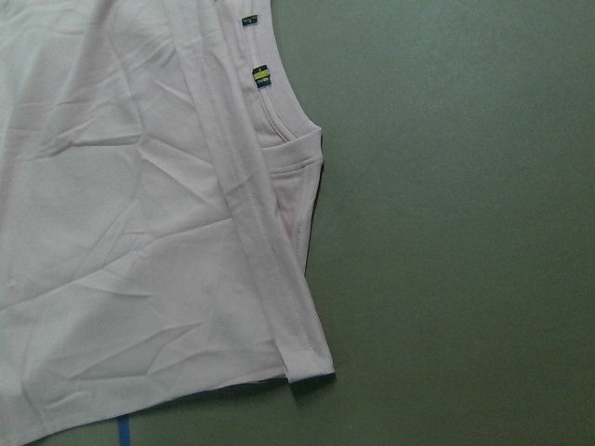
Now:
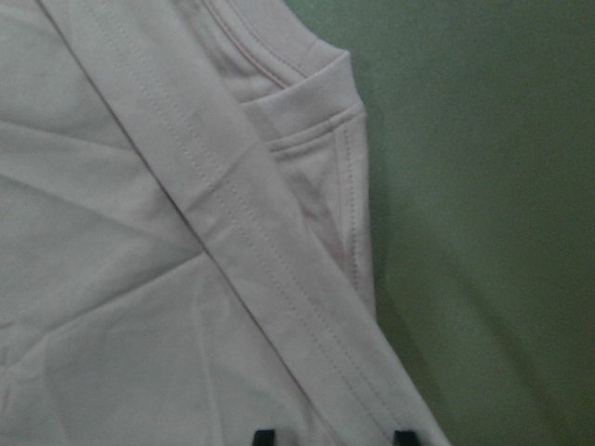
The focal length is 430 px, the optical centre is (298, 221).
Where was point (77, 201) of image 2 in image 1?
[183, 182]
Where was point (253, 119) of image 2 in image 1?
[267, 156]
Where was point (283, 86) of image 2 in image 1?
[285, 141]
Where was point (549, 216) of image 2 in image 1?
[411, 232]
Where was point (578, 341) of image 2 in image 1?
[412, 307]
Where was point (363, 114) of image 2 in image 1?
[320, 161]
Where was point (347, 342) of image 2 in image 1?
[284, 276]
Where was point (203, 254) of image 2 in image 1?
[230, 218]
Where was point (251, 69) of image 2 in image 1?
[273, 131]
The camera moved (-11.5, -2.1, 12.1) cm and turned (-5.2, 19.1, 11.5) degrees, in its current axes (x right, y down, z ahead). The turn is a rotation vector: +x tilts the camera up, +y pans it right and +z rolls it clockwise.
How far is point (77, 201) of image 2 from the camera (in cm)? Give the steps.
Same point in image 1: (183, 182)
Lens distortion: small
Corrected for the turn = (183, 182) rotated by (5.2, -19.1, -11.5) degrees = (-6, 176)
Parallax in x = -6 - 77 = -83 px
Pixels from centre = -6 - 298 = -304 px
Depth = (focal length × move right - pixels from centre × move ahead) / parallax = (430 × (-11.5) - (-304) × 12.1) / (-83) = (-4945 - (-3678.4)) / (-83) = -1266.6 / (-83) = 15.3 cm
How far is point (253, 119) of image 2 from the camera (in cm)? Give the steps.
Same point in image 1: (267, 156)
Lens distortion: small
Corrected for the turn = (267, 156) rotated by (5.2, -19.1, -11.5) degrees = (94, 131)
Parallax in x = 94 - 253 = -159 px
Pixels from centre = 94 - 298 = -204 px
Depth = (focal length × move right - pixels from centre × move ahead) / parallax = (430 × (-11.5) - (-204) × 12.1) / (-159) = (-4945 - (-2468.4)) / (-159) = -2476.6 / (-159) = 15.6 cm
